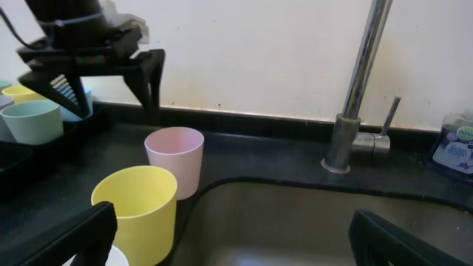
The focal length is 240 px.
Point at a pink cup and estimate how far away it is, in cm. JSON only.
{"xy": [175, 159], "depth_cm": 28.7}
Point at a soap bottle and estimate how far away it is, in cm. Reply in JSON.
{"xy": [451, 144], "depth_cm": 39.4}
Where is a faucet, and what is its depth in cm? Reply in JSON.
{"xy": [363, 88], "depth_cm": 34.3}
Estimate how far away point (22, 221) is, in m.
0.290
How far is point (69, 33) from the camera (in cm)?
21.3
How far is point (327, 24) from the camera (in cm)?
40.6
